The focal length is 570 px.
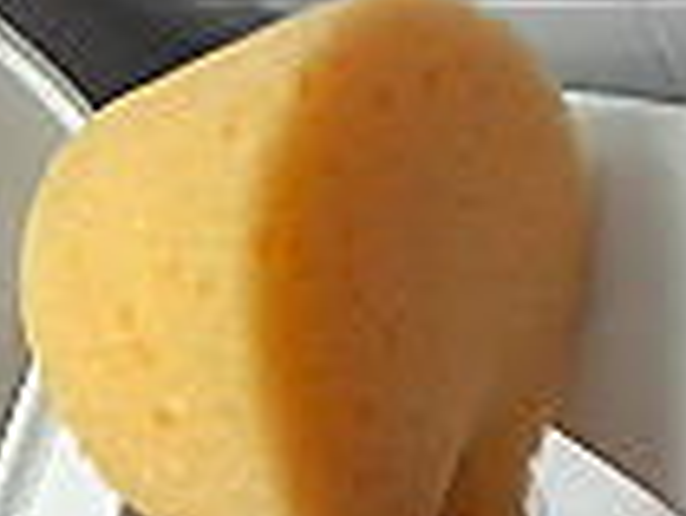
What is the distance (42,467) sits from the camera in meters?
0.289

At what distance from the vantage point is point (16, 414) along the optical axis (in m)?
0.290

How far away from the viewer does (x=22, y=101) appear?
271 mm

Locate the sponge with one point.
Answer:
(329,277)

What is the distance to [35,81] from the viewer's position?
0.264 metres

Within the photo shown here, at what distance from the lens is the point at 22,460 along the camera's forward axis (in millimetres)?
286

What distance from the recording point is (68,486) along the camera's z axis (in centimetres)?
28.1
